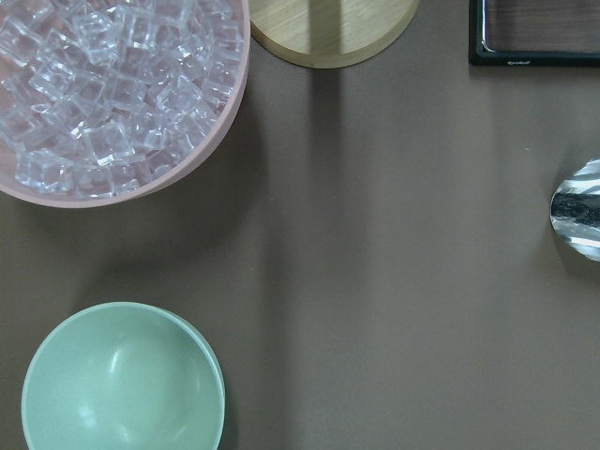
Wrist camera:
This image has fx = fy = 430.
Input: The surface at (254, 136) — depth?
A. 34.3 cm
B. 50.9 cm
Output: A. 34.3 cm
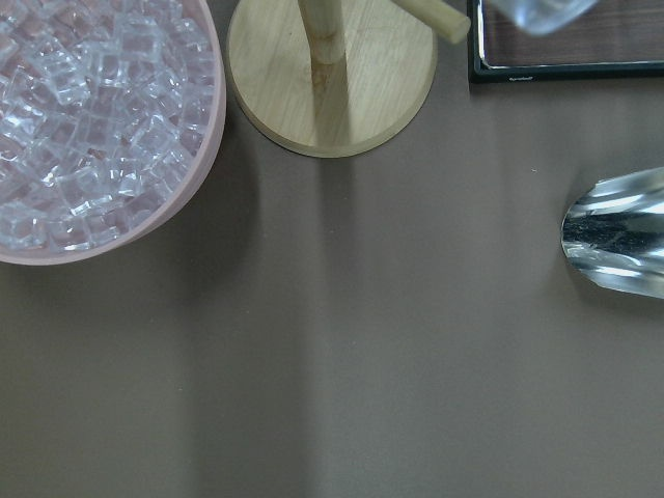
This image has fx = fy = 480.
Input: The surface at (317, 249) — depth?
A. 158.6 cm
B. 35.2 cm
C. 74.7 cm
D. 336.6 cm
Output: B. 35.2 cm
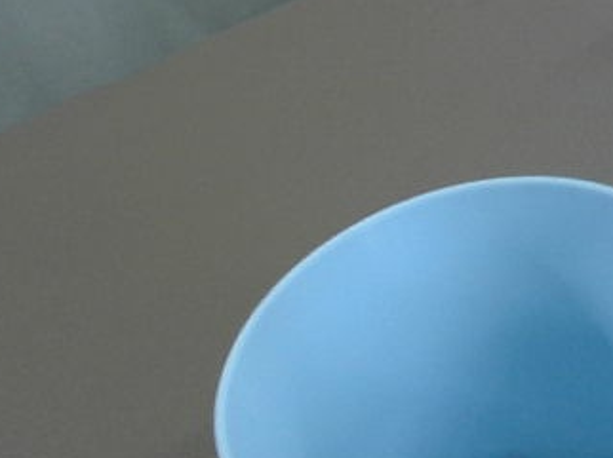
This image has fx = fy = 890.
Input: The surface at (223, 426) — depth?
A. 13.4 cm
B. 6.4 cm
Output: A. 13.4 cm
